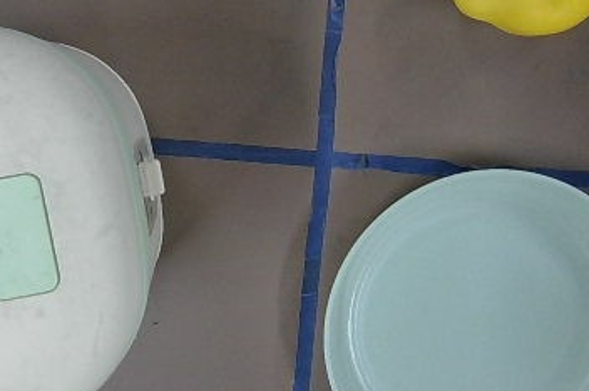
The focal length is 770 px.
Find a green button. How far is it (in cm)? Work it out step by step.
Position in the image: (10, 218)
Edges: (2, 177), (26, 294)
Span in the image = √((26 − 2)² + (294 − 177)²) = 119 px
Real span ≈ 4.5 cm
Depth = focal length × real span / span in the image = 770 × 4.5 / 119 = 29.1 cm
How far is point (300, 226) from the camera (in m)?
0.476
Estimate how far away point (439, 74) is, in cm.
47.0
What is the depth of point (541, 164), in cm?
47.8
